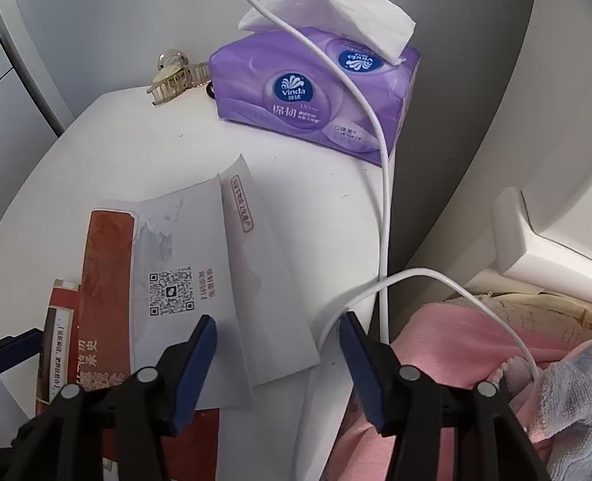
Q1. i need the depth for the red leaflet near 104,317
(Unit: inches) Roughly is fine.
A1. 5

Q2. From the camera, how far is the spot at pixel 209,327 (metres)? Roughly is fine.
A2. 0.12

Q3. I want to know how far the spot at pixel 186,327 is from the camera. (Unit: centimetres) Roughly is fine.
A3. 13

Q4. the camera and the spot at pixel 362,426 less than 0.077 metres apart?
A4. No.

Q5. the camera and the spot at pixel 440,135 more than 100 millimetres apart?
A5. Yes.

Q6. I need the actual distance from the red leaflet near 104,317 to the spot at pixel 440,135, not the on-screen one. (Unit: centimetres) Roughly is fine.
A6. 35

